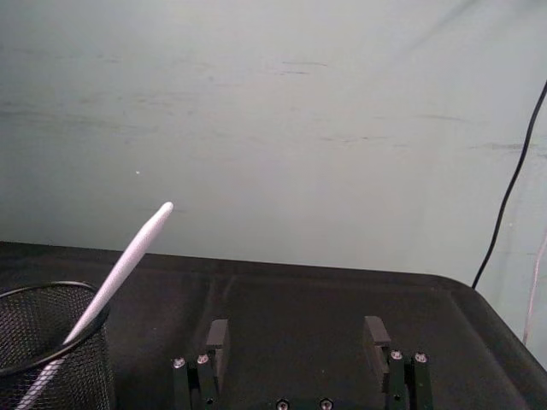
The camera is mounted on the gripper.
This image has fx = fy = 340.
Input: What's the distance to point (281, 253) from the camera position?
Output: Approximately 81.6 cm.
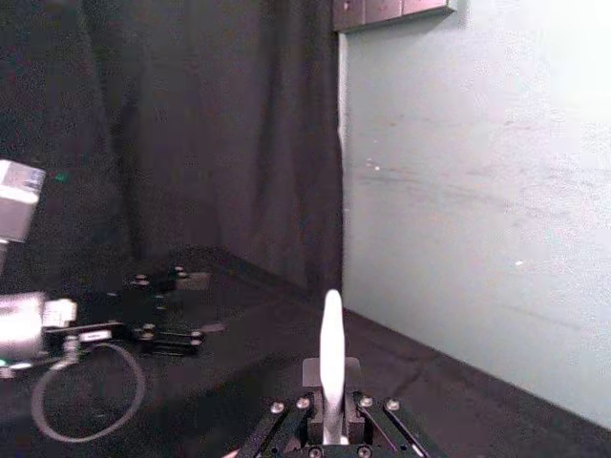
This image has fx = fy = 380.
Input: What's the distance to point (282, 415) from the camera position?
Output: Approximately 12.4 cm.
